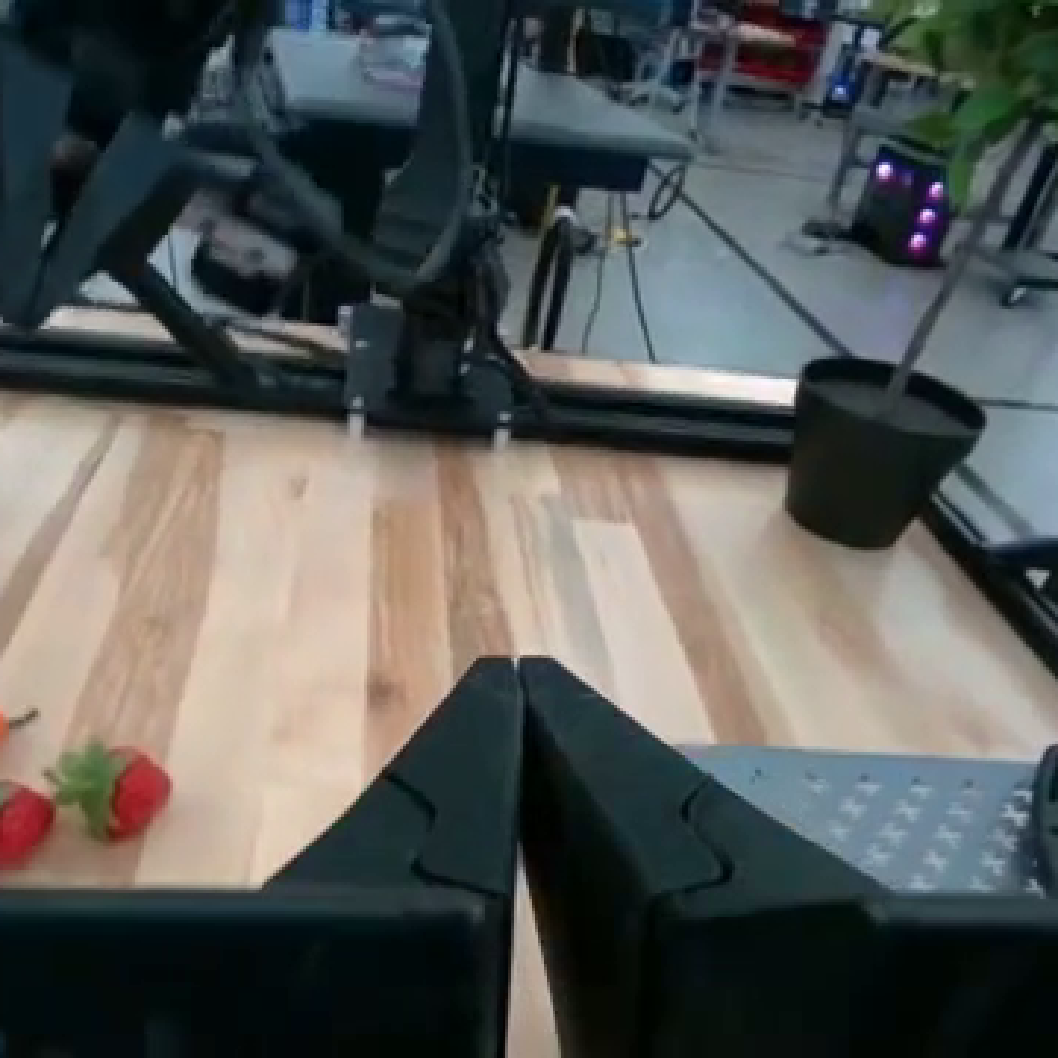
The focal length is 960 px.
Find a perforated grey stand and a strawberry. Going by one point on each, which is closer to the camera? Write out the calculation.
Perforated grey stand: pixel (918, 818), depth ~ 26.0 cm
Strawberry: pixel (110, 780), depth ~ 37.4 cm
Comparison: 26.0 < 37.4
Closer to the camera: perforated grey stand
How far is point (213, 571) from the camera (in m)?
0.54
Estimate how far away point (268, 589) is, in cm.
53.2
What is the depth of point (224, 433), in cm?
67.3
